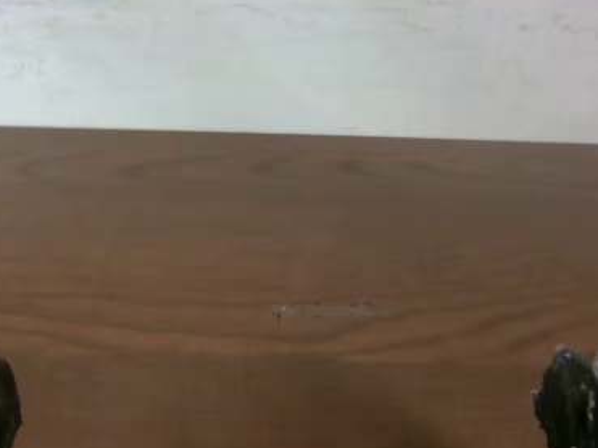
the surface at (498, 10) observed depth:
554mm
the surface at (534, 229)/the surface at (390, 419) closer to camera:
the surface at (390, 419)
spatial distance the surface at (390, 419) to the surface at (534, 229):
257mm
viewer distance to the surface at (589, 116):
623mm
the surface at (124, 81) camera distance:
576mm
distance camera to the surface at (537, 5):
553mm
